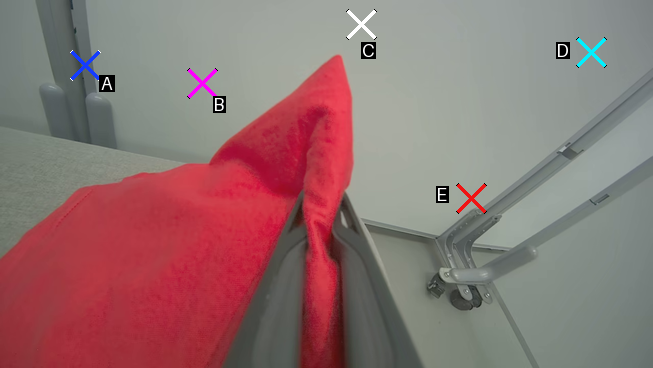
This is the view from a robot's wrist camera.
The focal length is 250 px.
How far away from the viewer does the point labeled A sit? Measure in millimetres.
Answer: That's 387 millimetres.
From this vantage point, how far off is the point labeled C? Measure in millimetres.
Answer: Roughly 407 millimetres.
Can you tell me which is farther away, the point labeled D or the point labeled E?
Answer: The point labeled E.
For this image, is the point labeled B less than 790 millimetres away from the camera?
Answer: yes
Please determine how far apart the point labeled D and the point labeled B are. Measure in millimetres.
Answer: roughly 764 millimetres
